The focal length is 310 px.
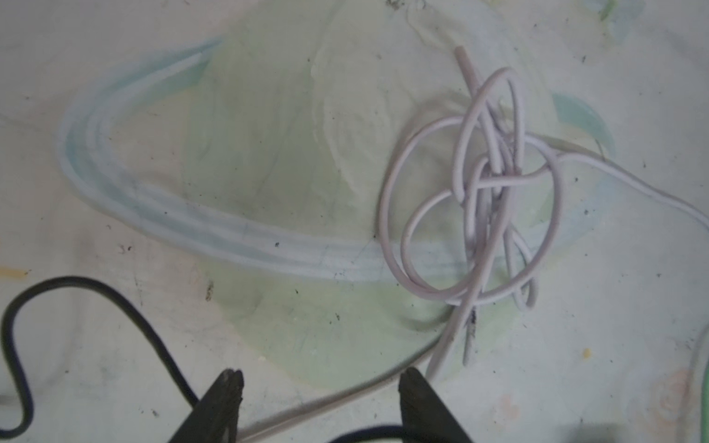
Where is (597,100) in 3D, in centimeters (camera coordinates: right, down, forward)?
(13.6, -6.4, 19.2)

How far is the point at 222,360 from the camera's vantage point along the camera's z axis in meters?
0.133

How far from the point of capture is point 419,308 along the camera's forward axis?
16.4 cm

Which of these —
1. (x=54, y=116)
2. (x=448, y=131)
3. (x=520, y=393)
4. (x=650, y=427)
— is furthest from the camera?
(x=650, y=427)

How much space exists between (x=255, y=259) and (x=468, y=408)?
13.8 centimetres

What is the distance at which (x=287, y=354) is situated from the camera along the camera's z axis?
0.469 feet

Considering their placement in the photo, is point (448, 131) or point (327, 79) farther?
point (448, 131)

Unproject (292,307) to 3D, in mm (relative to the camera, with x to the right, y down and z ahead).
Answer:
(-30, 37, 142)

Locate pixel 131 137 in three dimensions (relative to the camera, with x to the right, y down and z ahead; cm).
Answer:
(-8.9, -3.1, 11.4)

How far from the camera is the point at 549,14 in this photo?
176mm

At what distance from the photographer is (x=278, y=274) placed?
0.453 ft

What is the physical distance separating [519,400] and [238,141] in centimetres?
19.9

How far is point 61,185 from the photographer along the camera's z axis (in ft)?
0.351

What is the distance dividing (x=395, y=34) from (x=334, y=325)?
0.431ft

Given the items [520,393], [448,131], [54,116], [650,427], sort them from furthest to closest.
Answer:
[650,427] > [520,393] > [448,131] > [54,116]

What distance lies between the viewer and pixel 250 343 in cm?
13.7

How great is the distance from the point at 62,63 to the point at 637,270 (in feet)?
1.026

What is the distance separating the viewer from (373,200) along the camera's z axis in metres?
0.150

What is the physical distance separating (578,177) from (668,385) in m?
0.150

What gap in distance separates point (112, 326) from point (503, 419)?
20.2 cm

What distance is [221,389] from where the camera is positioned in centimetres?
8.1

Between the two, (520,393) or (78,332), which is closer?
(78,332)

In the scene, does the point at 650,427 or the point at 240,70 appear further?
the point at 650,427
